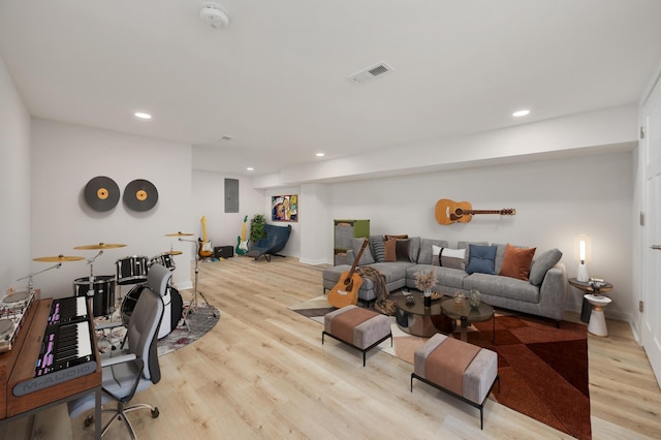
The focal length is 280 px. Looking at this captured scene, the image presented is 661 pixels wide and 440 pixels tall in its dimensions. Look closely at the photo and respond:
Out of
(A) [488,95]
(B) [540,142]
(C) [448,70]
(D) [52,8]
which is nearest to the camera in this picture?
(D) [52,8]

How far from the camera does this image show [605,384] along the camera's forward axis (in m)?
2.33

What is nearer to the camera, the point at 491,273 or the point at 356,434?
the point at 356,434

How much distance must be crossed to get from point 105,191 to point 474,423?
5.21 meters

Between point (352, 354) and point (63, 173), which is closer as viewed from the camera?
point (352, 354)

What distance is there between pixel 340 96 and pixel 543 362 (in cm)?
330

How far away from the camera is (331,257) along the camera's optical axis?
7.62m

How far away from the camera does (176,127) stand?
160 inches

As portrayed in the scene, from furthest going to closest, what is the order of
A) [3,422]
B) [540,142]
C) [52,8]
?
1. [540,142]
2. [52,8]
3. [3,422]

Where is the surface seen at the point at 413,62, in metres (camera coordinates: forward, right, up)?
(2.28, 0.68, 1.28)

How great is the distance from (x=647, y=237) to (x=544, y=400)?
1946mm

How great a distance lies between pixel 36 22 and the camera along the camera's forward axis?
1832 millimetres

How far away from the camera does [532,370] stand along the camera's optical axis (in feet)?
8.32

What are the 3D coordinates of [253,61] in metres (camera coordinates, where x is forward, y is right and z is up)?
(2.28, -0.63, 1.29)

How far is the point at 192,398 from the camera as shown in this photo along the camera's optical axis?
7.23 feet

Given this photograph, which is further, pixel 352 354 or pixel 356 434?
pixel 352 354

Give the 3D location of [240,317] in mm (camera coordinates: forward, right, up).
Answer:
(3795, -1224, -1322)

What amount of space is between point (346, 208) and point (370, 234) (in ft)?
3.46

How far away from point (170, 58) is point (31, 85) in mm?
1715

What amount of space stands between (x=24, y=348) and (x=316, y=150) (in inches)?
186

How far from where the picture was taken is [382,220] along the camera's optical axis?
6.42 metres

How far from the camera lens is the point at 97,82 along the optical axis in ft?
8.72

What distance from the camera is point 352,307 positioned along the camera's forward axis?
3199 millimetres
